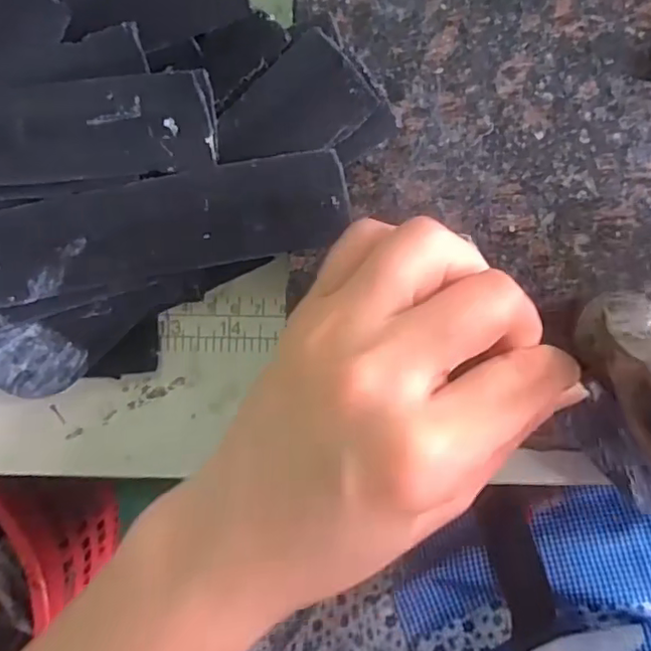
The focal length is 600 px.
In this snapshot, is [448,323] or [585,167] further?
[585,167]

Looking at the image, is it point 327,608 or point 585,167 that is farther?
point 327,608

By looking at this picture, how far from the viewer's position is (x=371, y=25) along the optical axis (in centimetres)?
20.9

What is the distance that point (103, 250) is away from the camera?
0.776ft

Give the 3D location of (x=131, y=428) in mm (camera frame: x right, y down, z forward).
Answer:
(-79, 39, 273)

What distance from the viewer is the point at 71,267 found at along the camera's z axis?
0.786 ft

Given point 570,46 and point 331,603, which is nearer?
point 570,46

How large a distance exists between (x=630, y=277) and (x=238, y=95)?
158mm

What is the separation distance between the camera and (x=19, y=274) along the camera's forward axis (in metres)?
0.242

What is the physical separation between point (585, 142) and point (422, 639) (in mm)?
260

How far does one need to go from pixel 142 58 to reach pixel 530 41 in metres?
0.140

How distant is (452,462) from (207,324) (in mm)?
135

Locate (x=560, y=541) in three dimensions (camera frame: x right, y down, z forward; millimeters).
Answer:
(125, 110, 325)

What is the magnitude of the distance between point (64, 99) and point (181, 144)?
1.76 inches

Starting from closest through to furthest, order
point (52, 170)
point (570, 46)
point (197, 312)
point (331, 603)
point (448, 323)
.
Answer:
point (448, 323) → point (570, 46) → point (52, 170) → point (197, 312) → point (331, 603)

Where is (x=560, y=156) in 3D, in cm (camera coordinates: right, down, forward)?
(8.7, -6.3, 20.7)

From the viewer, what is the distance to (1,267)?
0.793 ft

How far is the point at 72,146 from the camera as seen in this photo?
0.727 ft

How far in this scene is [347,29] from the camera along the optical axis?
21.1cm

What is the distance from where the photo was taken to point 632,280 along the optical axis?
0.688 ft

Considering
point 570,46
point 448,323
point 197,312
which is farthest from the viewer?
point 197,312

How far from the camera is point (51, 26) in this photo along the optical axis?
213 mm

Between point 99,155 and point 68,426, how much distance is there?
117 mm
